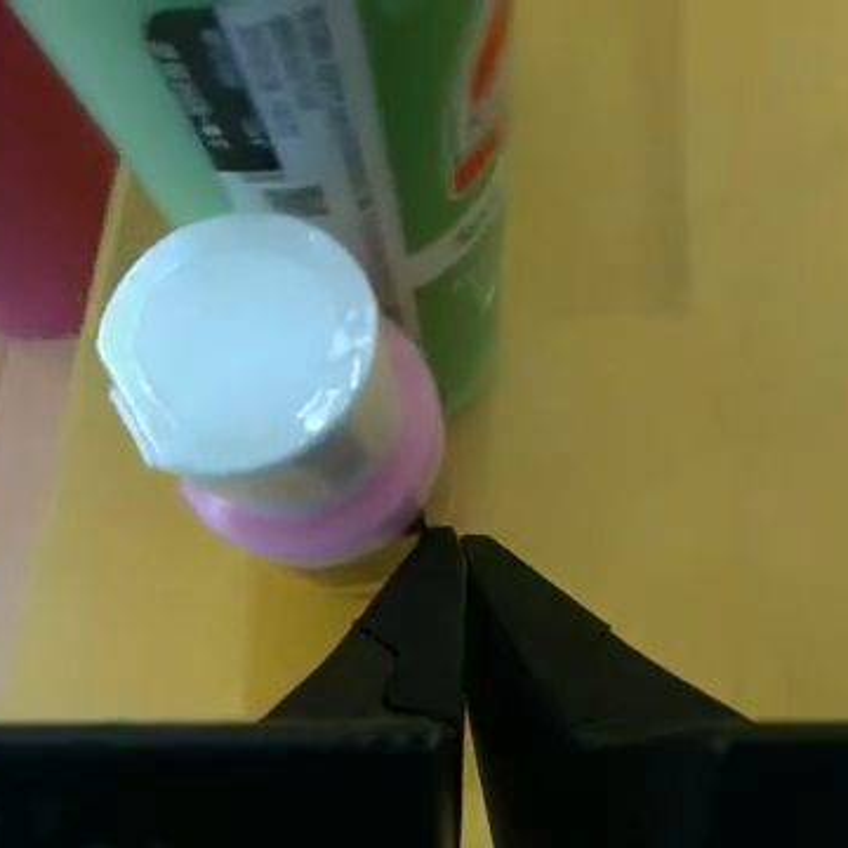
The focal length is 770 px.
Teleop here, how wide is the white cap seen at (243, 319) so I can set the jaws? Report lengths in cm. Use a full sentence.
Answer: A gripper closing on the white cap seen at (243, 319) needs an opening of about 3 centimeters.
What depth would a depth sensor at the camera report for the white cap seen at (243, 319)? Report lengths in cm. Use a full sentence.
Answer: Along the camera's viewing axis, the white cap seen at (243, 319) is 8 centimeters out.
